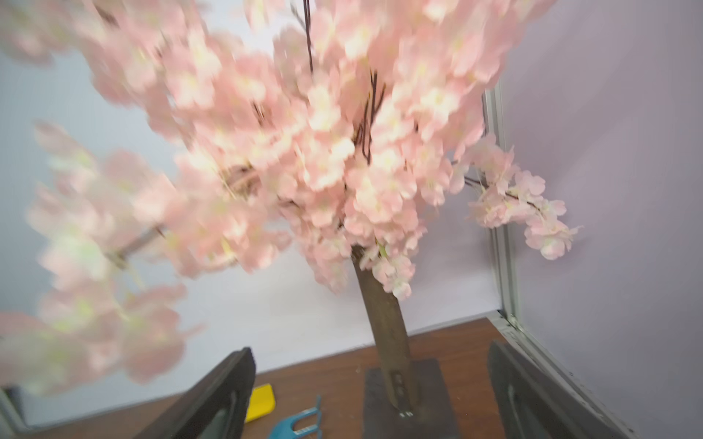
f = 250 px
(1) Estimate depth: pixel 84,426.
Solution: 568 mm
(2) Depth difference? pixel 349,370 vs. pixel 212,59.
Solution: 336 mm
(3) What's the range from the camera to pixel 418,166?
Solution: 210 mm
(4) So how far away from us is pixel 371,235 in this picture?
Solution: 272 mm
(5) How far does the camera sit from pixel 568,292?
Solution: 392 mm
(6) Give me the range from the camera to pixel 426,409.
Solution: 394 mm
